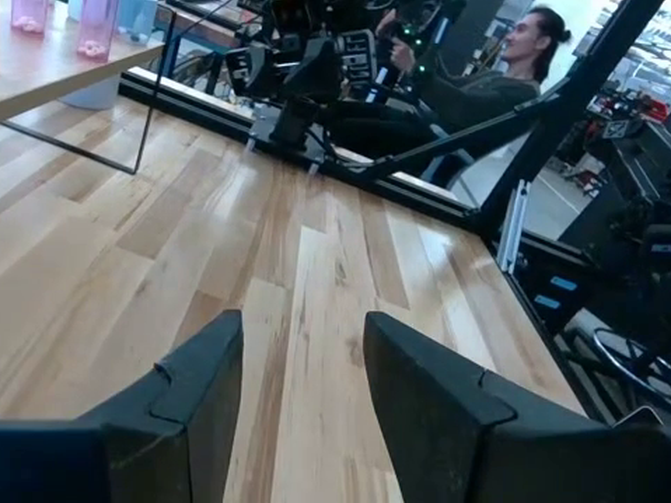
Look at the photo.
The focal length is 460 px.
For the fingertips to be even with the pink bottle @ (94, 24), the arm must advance 25.4 centimeters.
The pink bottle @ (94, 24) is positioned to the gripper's left.
